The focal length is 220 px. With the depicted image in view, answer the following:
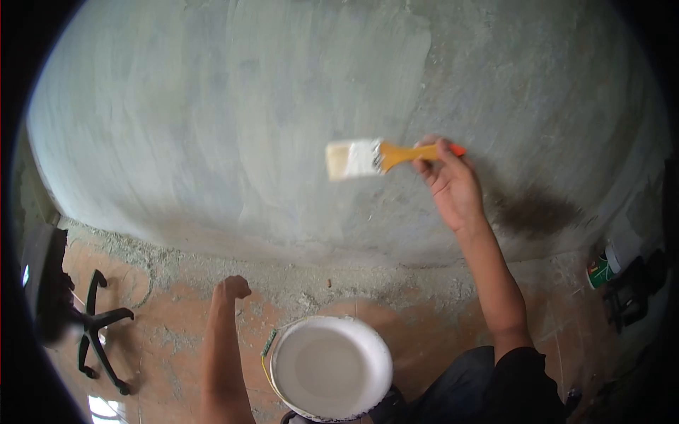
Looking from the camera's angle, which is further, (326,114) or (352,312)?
(352,312)

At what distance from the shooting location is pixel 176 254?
0.689 m

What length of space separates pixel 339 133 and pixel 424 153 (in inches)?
7.97

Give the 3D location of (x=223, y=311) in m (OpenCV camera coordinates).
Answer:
(-0.225, 0.189, 0.316)

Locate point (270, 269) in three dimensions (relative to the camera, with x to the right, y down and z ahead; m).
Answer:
(-0.290, 0.230, 0.757)

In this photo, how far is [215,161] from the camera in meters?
0.436

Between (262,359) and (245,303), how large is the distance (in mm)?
313

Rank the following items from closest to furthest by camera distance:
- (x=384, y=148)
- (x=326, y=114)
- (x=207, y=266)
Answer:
(x=384, y=148)
(x=326, y=114)
(x=207, y=266)

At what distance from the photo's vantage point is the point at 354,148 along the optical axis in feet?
0.946

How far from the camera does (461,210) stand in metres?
0.253

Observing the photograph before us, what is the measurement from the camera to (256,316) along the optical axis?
62.1 cm

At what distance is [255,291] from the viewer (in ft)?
2.245

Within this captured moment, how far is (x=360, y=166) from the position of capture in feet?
0.967

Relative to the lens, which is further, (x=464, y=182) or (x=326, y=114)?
(x=326, y=114)

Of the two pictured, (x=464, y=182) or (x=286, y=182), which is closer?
(x=464, y=182)

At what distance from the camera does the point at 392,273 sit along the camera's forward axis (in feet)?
2.715

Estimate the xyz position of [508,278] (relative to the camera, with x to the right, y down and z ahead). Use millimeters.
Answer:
(252, 110, 257)

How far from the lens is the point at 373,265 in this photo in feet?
2.670

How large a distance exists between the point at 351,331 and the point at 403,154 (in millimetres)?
458

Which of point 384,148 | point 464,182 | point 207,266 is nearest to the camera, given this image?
point 464,182

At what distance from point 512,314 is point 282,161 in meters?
0.538

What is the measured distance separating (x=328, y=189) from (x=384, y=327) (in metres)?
0.524

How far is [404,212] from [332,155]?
0.366 metres
